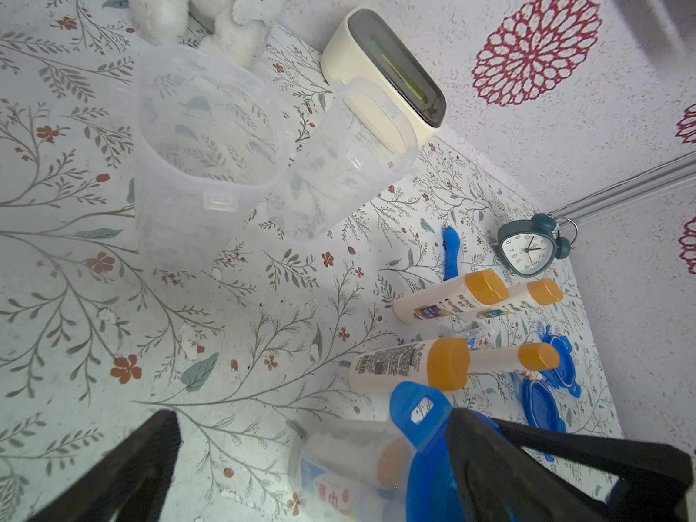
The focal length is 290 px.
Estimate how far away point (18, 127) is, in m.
0.22
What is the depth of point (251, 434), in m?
0.23
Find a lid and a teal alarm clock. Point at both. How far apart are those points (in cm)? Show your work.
Lid: at (487, 287), depth: about 28.0 cm
Teal alarm clock: at (528, 247), depth: about 50.8 cm
Offset in the image plane: about 20.7 cm
Depth offset = 50.8 - 28.0 = 22.8 cm
Total distance = sqrt(offset in the image plane^2 + depth offset^2) = sqrt(20.7^2 + 22.8^2) = 30.8 cm
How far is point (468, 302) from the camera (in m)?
0.29
